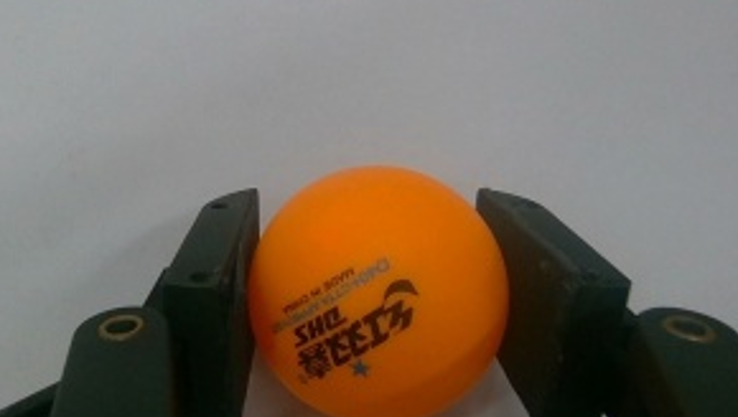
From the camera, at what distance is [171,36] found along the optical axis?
142mm

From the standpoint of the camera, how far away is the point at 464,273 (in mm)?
65

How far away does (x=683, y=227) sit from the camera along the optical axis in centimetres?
12.7

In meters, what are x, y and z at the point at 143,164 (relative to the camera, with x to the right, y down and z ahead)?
(-0.051, -0.010, 0.121)

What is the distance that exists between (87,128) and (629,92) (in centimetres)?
13.3

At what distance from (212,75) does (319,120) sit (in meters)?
0.030

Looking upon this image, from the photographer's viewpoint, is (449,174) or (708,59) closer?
(449,174)

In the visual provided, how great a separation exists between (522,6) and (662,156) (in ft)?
0.183

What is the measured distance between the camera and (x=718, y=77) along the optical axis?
152mm

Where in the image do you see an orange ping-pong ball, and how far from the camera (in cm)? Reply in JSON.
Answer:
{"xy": [377, 296], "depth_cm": 6.0}

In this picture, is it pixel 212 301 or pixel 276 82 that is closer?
pixel 212 301

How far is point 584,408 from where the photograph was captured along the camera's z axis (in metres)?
0.076

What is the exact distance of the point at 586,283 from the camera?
0.232 feet

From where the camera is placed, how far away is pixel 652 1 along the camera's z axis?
16.5 centimetres

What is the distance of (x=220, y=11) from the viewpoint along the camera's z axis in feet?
0.486

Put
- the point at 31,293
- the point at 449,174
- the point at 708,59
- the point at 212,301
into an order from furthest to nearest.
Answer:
1. the point at 708,59
2. the point at 449,174
3. the point at 31,293
4. the point at 212,301

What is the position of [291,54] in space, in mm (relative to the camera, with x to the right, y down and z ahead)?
(-20, -40, 143)
